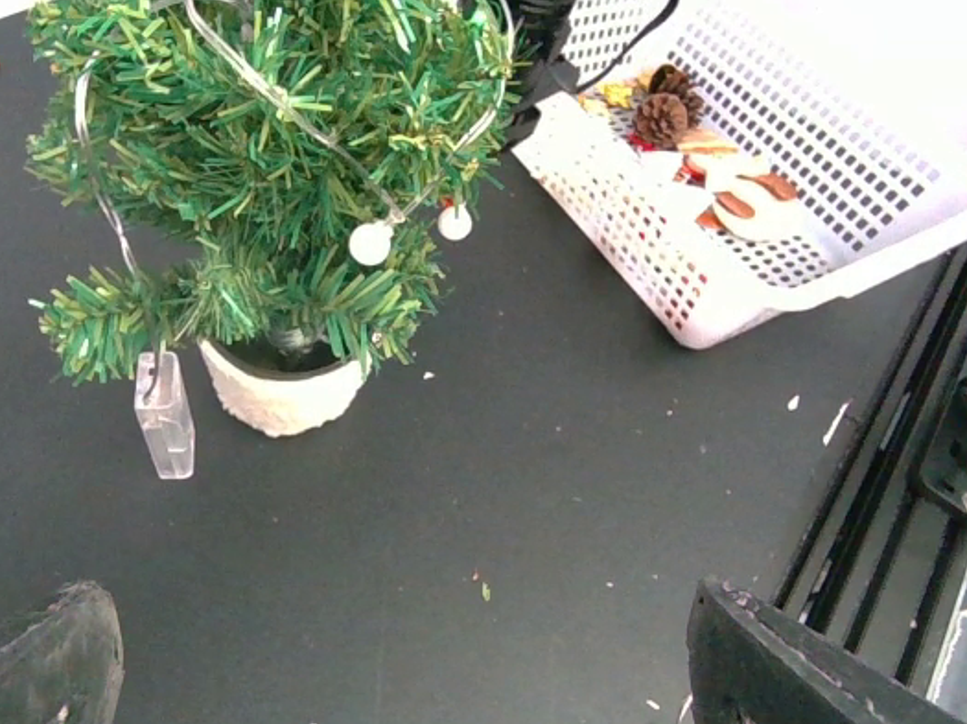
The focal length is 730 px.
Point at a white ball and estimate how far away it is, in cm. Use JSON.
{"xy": [371, 240], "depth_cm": 26.6}
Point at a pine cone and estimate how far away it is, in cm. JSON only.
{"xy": [662, 118], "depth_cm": 60.7}
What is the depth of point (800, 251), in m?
0.568
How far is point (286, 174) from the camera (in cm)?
23.1
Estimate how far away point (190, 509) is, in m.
0.384
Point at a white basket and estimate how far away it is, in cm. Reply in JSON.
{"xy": [894, 198], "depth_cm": 53.8}
